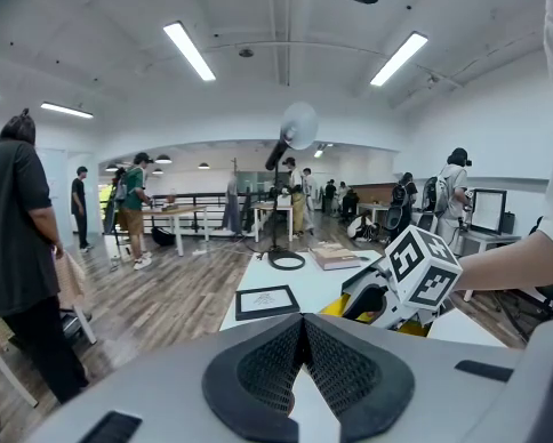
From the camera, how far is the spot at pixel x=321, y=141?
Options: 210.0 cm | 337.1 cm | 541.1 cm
337.1 cm

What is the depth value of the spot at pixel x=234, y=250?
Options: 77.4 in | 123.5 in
123.5 in

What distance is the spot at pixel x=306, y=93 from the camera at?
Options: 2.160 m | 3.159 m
3.159 m

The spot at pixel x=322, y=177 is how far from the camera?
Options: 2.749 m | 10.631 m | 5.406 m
5.406 m

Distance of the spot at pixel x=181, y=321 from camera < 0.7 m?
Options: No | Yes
No

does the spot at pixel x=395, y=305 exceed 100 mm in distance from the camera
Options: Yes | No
Yes

